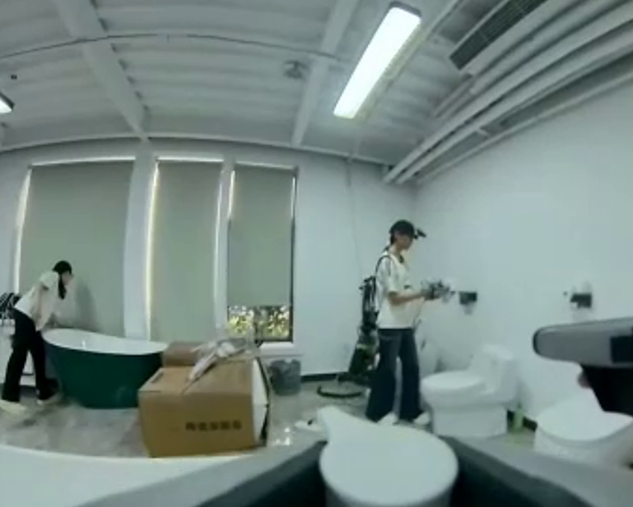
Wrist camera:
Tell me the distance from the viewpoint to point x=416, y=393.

Approx. 193.7 cm

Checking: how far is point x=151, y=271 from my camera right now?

Approx. 301.6 cm

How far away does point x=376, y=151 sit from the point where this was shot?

Approx. 329.0 cm

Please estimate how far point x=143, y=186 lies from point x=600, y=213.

Approx. 403.9 cm

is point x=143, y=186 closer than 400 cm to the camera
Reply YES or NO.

YES

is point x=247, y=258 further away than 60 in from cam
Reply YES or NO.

YES

